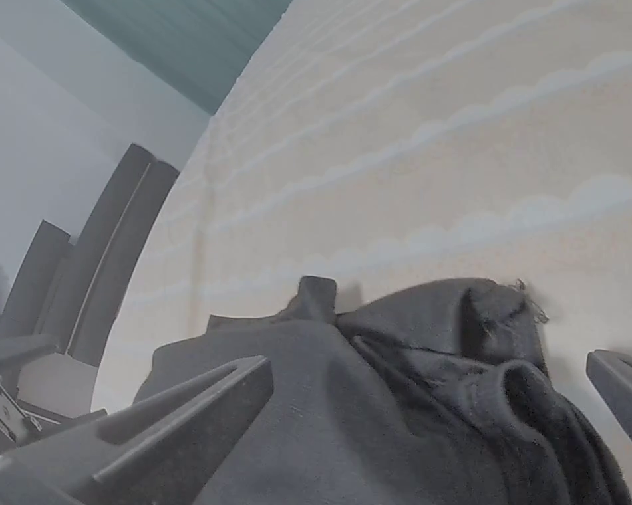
- Work out how far the surface at (x=435, y=78) is from the camera's viewpoint. Give it in cm. Number only.
= 21.4
- What distance separates the surface at (x=474, y=323) from the surface at (x=595, y=353)? Give it in cm. Number only.
= 4.2
- Please give distance of the surface at (x=386, y=185) from the surface at (x=596, y=211). Give it in cm. Number only.
= 12.5
- Measure how far the surface at (x=435, y=78) and the surface at (x=432, y=68) are from each other. Give it in cm. Number only.
= 1.4
- the depth at the surface at (x=386, y=185)? Give it in cm. Number only.
= 20.6
- How far into the scene is the surface at (x=432, y=68), counting from the camera? Give it in cm. Number only.
= 22.1
- the depth at the surface at (x=474, y=323)? Give it in cm. Number only.
= 11.1
